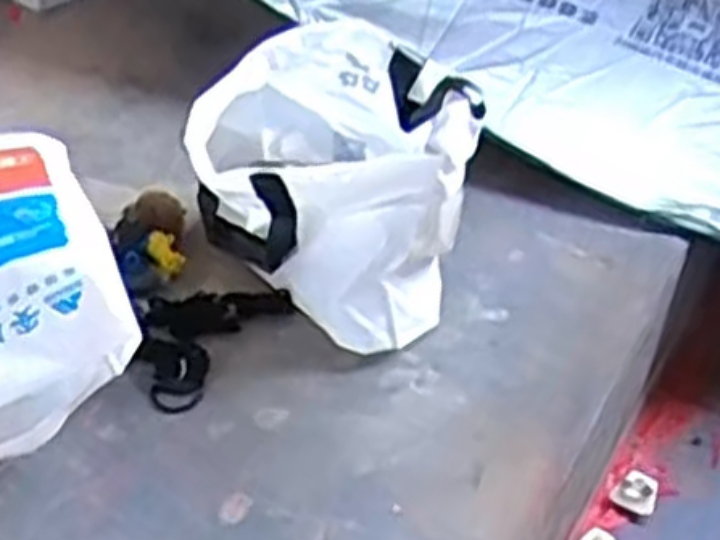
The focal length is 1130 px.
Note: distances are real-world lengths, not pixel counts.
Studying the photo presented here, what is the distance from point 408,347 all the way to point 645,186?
39.0 cm

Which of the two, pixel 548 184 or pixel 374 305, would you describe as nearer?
pixel 374 305

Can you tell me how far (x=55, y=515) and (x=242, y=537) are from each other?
0.496 feet

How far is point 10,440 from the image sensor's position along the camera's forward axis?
864mm

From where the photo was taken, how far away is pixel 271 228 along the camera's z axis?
1019 mm

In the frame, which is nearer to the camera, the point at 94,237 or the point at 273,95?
the point at 94,237

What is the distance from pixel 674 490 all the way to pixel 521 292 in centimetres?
27.6

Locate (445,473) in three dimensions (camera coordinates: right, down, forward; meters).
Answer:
(0.071, 0.170, 0.942)

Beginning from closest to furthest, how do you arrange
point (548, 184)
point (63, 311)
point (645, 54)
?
1. point (63, 311)
2. point (548, 184)
3. point (645, 54)

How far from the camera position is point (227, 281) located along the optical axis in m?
1.11

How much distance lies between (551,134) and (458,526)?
0.60 m

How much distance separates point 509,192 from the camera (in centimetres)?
130.4

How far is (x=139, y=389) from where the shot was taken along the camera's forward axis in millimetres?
990

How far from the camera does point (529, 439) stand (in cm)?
97.5

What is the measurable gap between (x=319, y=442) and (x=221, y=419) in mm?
89

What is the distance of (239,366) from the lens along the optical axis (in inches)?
40.44

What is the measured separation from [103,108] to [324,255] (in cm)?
53.8

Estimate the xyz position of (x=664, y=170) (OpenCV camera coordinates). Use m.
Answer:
(0.340, -0.111, 1.290)

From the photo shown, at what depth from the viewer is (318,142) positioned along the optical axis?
1222mm

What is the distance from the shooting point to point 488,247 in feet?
3.97

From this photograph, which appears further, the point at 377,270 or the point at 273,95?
the point at 273,95

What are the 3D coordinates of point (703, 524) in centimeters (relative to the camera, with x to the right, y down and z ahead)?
(34.7, 25.8, 114.8)

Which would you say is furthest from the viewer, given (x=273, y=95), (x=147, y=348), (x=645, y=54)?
(x=645, y=54)
